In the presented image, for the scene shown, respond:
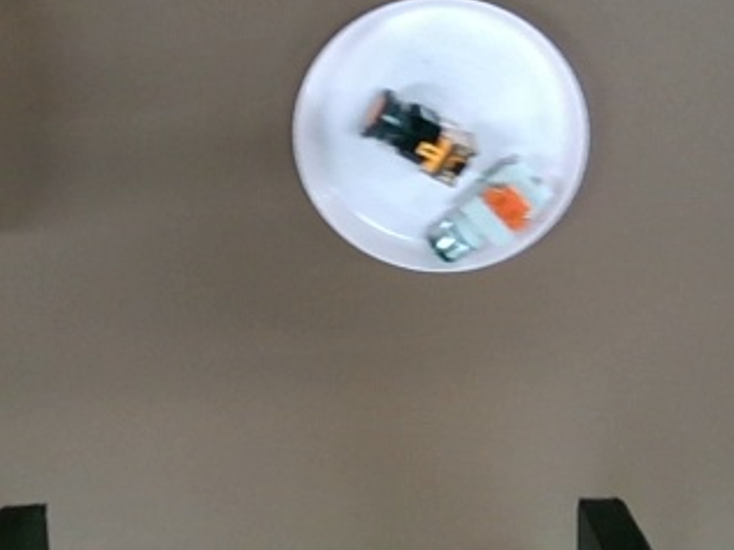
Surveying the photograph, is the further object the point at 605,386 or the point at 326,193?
the point at 605,386

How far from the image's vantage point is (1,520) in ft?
0.475

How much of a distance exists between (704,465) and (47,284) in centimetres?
50.3

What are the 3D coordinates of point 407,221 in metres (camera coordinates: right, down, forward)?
(0.027, -0.037, 0.605)

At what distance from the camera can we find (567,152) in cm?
57.0

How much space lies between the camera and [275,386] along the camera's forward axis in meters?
0.683

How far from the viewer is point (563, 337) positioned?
2.105 ft

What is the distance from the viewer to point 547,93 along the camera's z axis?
55.6cm

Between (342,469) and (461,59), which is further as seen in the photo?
(342,469)

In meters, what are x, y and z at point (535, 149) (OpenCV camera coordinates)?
(0.108, -0.081, 0.574)

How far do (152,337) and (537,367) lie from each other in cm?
28.3

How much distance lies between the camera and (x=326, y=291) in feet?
2.108

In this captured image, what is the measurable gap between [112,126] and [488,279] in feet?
0.911

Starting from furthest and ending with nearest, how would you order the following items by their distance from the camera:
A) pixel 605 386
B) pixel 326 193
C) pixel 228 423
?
pixel 228 423 > pixel 605 386 > pixel 326 193

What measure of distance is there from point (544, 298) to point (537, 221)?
67mm

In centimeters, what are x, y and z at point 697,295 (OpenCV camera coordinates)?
(22.6, 1.4, 61.7)

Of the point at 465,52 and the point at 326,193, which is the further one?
the point at 326,193

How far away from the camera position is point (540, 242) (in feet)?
2.002

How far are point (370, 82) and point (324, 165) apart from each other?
64mm

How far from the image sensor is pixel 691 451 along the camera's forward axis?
2.207 feet

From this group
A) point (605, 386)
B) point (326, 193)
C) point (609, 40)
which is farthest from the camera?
point (605, 386)

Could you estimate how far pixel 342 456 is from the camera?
2.315 ft

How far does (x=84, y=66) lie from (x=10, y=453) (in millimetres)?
334
